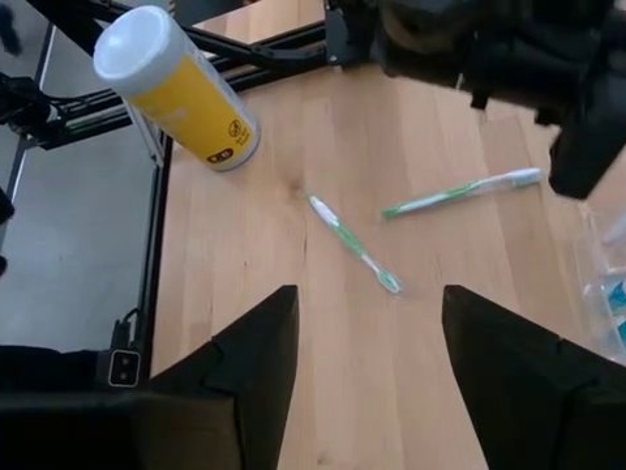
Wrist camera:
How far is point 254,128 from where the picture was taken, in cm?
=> around 63.3 centimetres
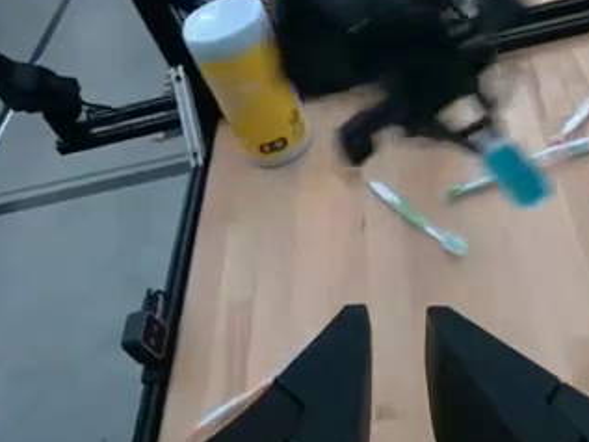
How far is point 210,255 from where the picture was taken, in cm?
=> around 80.0 centimetres
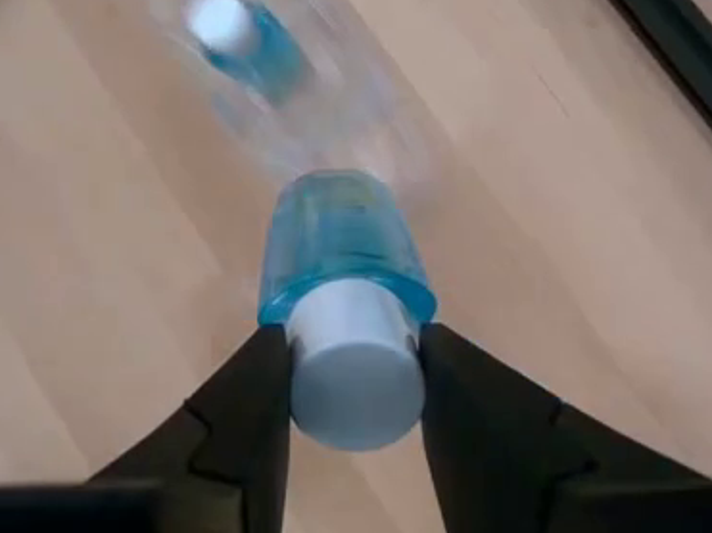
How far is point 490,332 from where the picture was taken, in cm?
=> around 32.8 centimetres
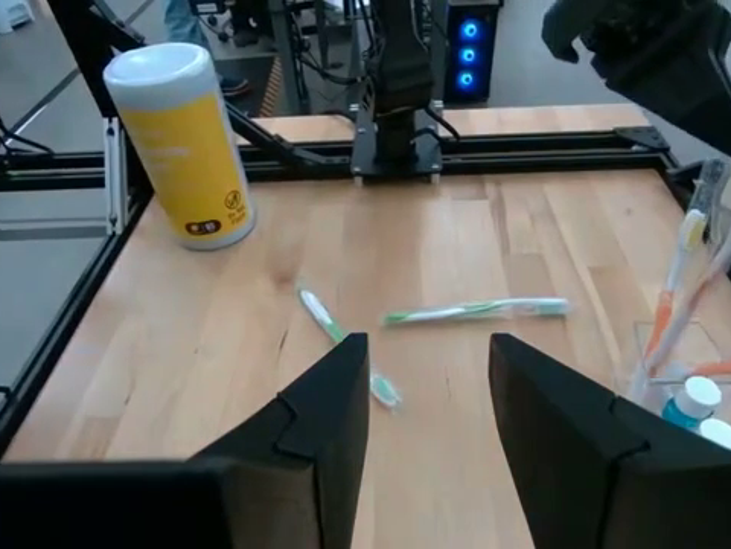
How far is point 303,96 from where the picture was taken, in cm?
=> around 207.8 centimetres
